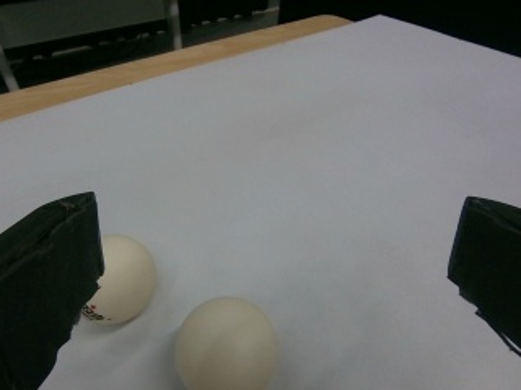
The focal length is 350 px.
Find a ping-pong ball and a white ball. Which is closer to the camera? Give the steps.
Ping-pong ball: at (121, 298), depth ≈ 14.8 cm
White ball: at (227, 345), depth ≈ 12.3 cm
Comparison: 12.3 < 14.8
Closer to the camera: white ball
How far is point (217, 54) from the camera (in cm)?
45.6
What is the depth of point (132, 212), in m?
0.220
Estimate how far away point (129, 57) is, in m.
1.889
